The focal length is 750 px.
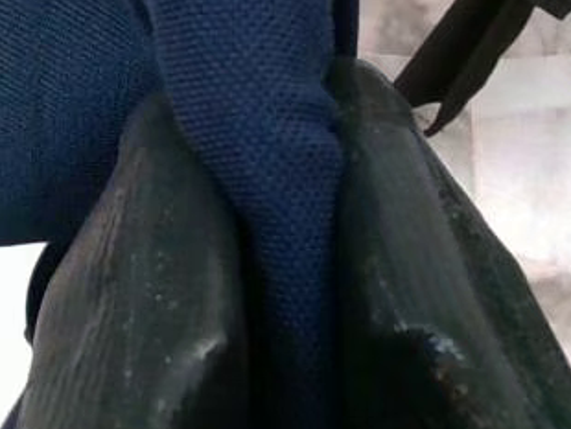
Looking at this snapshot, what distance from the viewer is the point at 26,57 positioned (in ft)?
0.383

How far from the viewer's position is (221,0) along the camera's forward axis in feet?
0.212

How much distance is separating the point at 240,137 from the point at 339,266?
14 millimetres

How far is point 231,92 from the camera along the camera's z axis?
6.5 cm

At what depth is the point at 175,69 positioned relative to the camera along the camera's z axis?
0.223 ft

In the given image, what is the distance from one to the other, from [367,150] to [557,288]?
1.088 meters

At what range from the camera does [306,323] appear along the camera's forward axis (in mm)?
65

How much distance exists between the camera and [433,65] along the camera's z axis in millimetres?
945

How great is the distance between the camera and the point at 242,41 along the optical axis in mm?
65

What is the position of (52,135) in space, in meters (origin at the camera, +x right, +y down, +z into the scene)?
(-0.038, -0.013, 0.118)

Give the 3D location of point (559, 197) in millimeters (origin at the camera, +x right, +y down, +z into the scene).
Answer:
(410, -28, 1153)

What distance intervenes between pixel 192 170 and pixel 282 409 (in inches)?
0.87

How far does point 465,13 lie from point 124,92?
82.9cm

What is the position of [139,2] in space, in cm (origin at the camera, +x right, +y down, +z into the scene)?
(-1.7, -2.4, 8.2)

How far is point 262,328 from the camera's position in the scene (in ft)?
0.215

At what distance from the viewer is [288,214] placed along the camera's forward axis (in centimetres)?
6.4

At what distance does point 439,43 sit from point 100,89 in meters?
0.861
